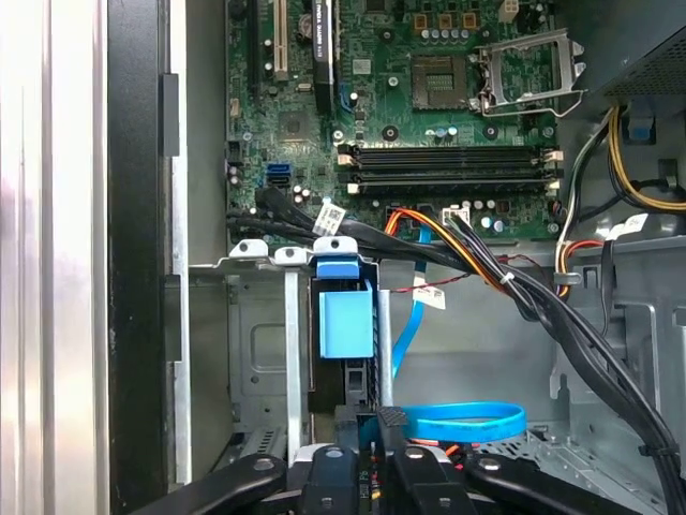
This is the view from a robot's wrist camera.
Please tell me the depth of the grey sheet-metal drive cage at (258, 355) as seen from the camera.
Estimated at 319 mm.
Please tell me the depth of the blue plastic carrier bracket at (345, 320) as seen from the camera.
Estimated at 167 mm.
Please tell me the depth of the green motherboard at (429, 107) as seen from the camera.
Estimated at 313 mm.
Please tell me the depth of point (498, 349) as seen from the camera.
Estimated at 326 mm.
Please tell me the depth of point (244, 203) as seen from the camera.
Estimated at 307 mm.
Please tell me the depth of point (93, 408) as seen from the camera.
Estimated at 321 mm.
